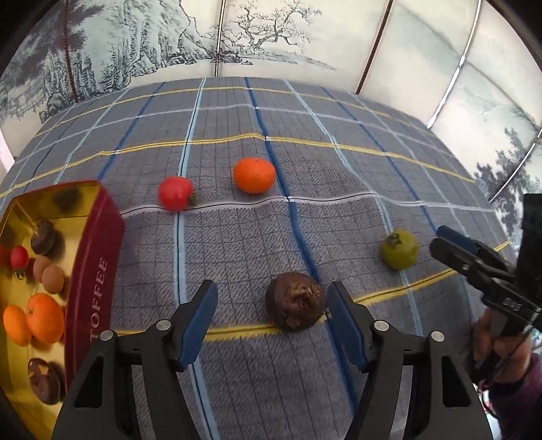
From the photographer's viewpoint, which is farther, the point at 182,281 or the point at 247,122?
the point at 247,122

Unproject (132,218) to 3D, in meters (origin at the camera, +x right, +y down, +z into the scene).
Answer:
(-0.127, -0.009, 0.159)

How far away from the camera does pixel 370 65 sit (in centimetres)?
49.4

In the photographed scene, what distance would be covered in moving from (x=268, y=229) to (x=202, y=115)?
22.7 centimetres

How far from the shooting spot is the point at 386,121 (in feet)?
1.39

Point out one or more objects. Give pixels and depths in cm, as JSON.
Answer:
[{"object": "green fruit", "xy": [399, 249], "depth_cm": 16.1}, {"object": "red fruit", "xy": [175, 193], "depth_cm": 15.6}, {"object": "plaid cloth", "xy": [237, 244], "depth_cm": 16.4}, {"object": "red TOFFEE tin", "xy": [98, 271], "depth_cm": 10.5}, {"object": "brown wrinkled fruit", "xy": [295, 301], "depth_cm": 12.3}]

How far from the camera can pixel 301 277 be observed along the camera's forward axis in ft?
0.44

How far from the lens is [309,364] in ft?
0.39

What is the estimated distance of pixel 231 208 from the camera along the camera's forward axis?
0.18 meters

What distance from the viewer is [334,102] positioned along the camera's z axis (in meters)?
0.41

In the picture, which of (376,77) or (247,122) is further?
(376,77)

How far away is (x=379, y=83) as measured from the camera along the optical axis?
1.820 feet

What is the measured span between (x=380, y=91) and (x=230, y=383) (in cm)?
89.9

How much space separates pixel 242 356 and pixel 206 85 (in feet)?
1.58

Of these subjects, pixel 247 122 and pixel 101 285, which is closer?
pixel 101 285

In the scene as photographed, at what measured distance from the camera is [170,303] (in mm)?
127

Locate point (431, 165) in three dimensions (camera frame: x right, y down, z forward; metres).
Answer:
(0.351, -0.141, 0.345)

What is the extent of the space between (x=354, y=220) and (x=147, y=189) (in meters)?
0.21
